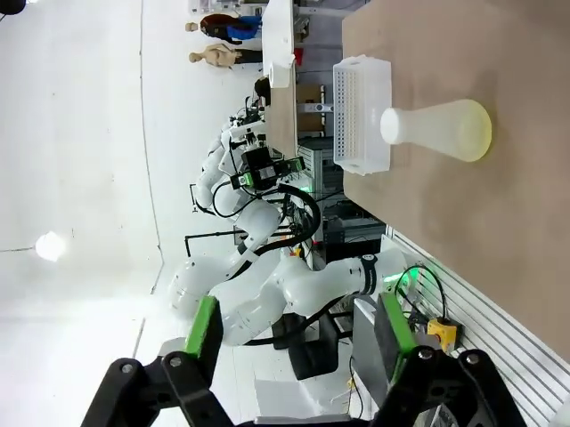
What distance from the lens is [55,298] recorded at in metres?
4.305

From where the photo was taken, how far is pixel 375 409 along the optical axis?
43.09 inches

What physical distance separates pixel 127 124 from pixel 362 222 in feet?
12.519

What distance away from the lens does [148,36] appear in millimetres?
3826

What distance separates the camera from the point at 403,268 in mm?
940

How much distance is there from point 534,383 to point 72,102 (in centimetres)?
560.4

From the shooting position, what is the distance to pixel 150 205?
16.135ft

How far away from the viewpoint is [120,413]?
7.3cm

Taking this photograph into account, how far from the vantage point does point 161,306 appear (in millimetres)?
4475

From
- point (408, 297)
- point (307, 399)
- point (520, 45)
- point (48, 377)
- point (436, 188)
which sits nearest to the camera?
point (520, 45)

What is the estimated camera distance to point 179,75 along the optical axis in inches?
164.35

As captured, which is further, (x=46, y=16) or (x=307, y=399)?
(x=46, y=16)

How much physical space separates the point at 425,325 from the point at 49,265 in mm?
6442

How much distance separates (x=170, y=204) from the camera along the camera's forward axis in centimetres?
497.5

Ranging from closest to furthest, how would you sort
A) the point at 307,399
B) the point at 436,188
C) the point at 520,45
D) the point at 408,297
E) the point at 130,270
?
the point at 520,45, the point at 436,188, the point at 408,297, the point at 307,399, the point at 130,270

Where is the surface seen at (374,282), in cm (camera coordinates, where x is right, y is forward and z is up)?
(26.2, 92.6, -19.1)

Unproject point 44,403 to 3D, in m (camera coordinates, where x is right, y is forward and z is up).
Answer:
(-2.862, 2.549, -2.188)

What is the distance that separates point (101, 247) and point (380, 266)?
544.9 centimetres

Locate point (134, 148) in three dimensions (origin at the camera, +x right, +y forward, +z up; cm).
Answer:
(-234.0, 449.2, 108.5)

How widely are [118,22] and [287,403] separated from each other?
5.029 metres

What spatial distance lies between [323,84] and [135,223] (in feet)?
12.115

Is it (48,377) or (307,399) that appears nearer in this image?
(307,399)

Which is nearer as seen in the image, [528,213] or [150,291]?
[528,213]
